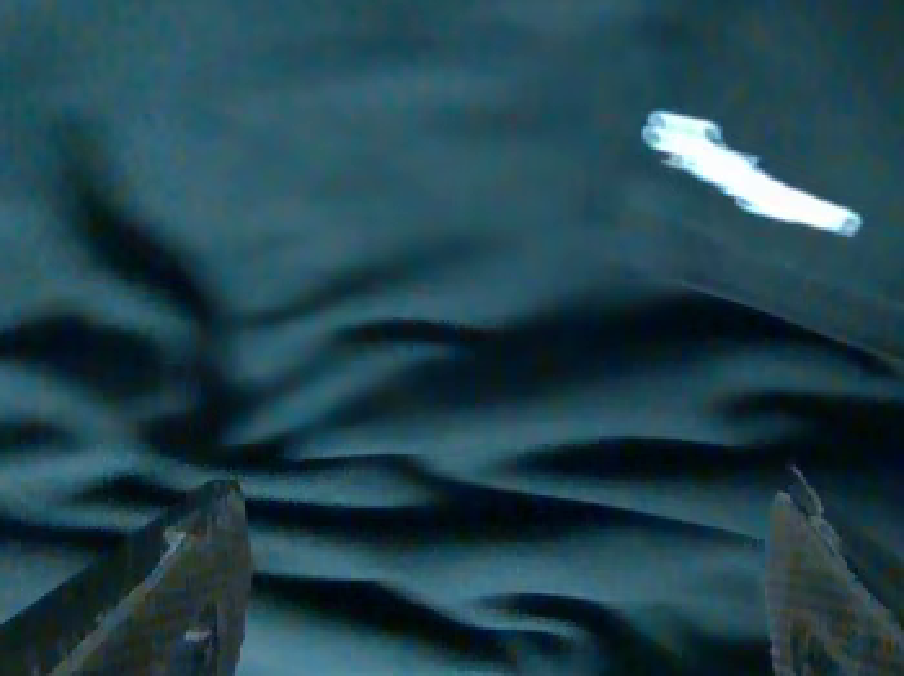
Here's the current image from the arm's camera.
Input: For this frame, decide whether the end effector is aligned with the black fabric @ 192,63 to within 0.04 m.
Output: No
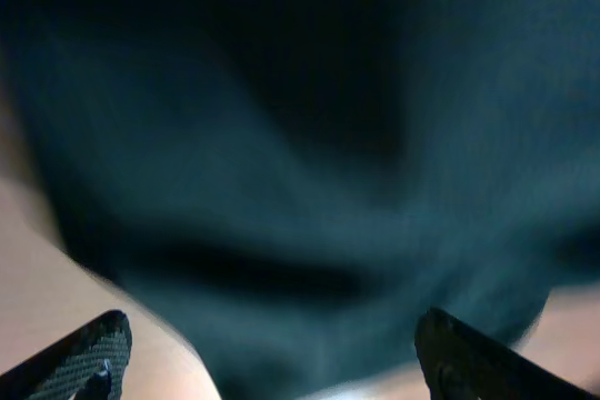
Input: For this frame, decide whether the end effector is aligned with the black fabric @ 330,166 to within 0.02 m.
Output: No
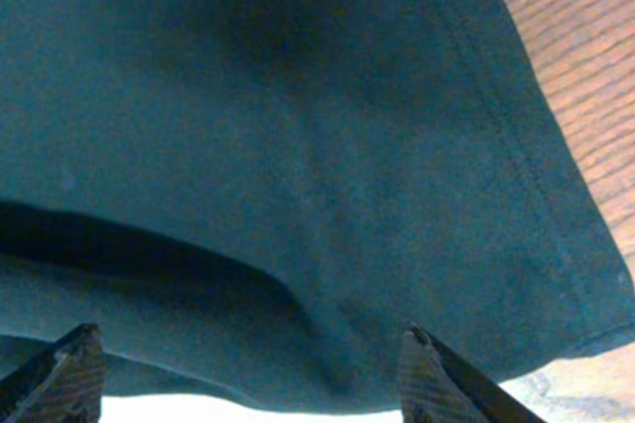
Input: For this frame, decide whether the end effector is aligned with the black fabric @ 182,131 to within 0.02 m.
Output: No
